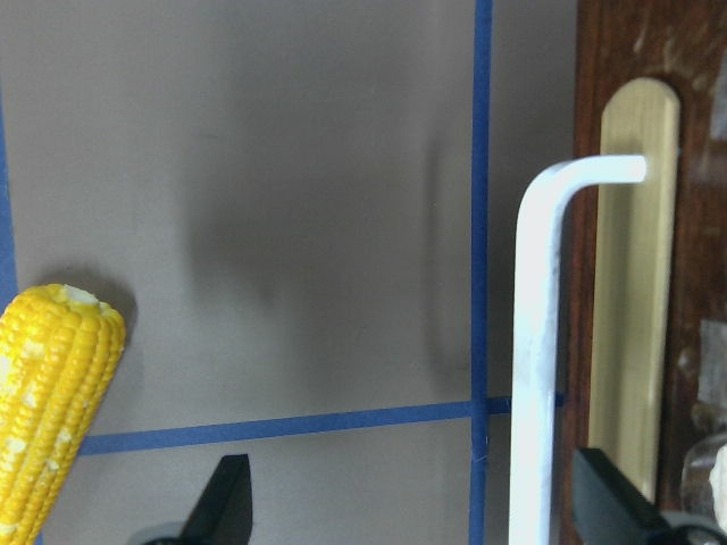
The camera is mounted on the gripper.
lens-to-surface at (x=368, y=294) distance (m) = 0.29
camera proximity the surface at (x=531, y=294) vs the surface at (x=48, y=527) = surface at (x=531, y=294)
distance the surface at (x=307, y=459) to the surface at (x=531, y=294) (m) = 0.19
the surface at (x=419, y=368) depth value (m) = 0.30
distance from the surface at (x=419, y=368) to the surface at (x=48, y=527) (m) = 0.21
the surface at (x=307, y=459) camera range (m) = 0.29
